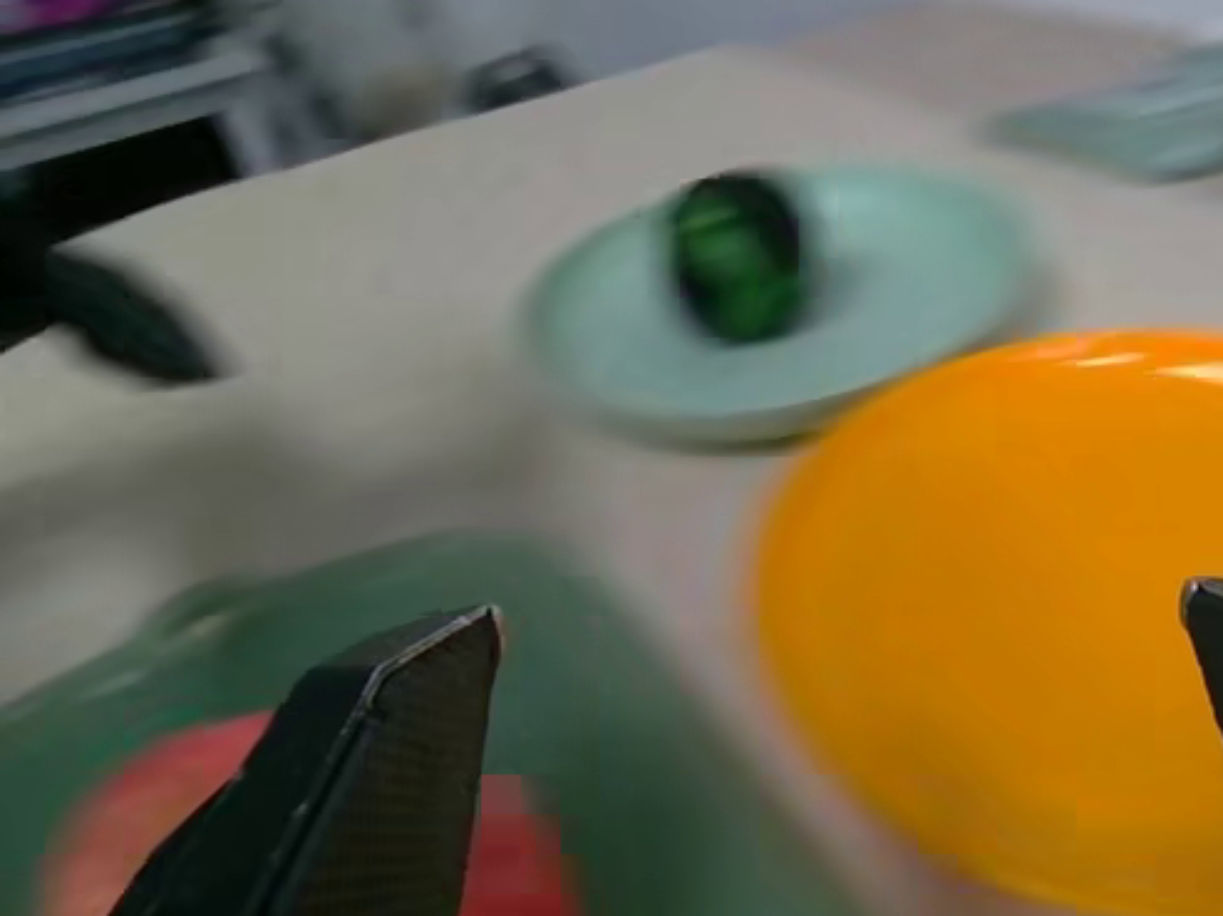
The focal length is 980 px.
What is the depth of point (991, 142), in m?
0.484
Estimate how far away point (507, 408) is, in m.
0.369
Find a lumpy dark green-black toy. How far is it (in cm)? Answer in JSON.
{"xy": [740, 251], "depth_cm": 35.2}
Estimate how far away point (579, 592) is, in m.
0.281
